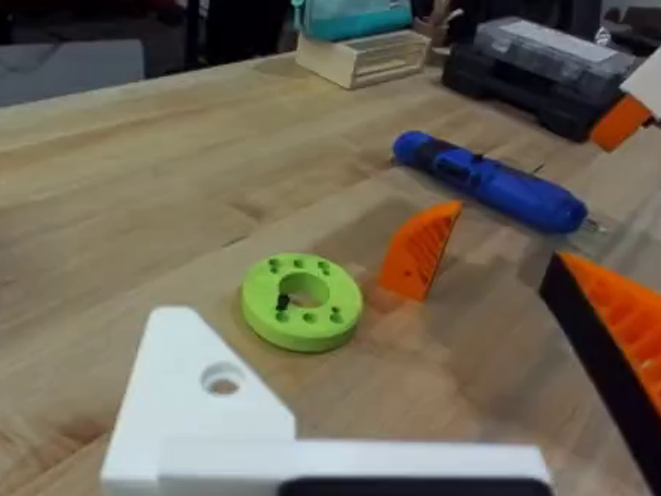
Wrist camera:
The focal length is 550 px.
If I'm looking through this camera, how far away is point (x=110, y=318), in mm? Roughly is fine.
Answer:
365mm.
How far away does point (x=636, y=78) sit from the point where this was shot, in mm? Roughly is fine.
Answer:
376mm.
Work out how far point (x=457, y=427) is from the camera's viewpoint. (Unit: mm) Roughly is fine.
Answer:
353mm.
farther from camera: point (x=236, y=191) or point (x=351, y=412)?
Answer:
Point (x=236, y=191).
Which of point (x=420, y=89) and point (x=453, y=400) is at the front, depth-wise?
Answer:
Point (x=453, y=400).
